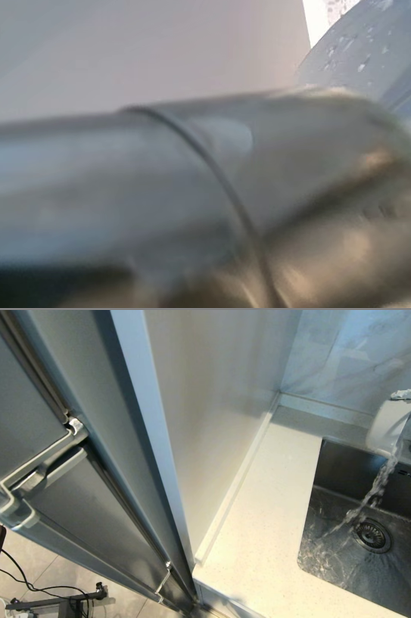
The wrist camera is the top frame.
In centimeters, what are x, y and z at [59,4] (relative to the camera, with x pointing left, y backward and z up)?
(8.5, -29.6, 8.7)

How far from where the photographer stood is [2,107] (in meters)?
0.297

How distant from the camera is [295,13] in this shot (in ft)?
1.204

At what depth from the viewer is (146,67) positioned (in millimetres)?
328

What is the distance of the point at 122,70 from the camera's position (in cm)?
32.1

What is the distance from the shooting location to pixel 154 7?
0.321m

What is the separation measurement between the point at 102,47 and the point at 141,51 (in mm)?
25

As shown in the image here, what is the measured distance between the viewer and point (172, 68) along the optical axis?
1.103 ft

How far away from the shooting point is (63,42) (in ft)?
0.991

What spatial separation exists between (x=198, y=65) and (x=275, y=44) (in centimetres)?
6.4

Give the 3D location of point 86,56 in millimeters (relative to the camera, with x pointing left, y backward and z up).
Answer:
(73, -310, 60)

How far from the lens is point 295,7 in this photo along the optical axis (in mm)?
365

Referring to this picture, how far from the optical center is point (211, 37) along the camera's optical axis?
0.342 meters

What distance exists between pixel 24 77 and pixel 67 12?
1.81 inches

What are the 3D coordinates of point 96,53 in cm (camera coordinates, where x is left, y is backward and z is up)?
(6.7, -31.2, 6.2)
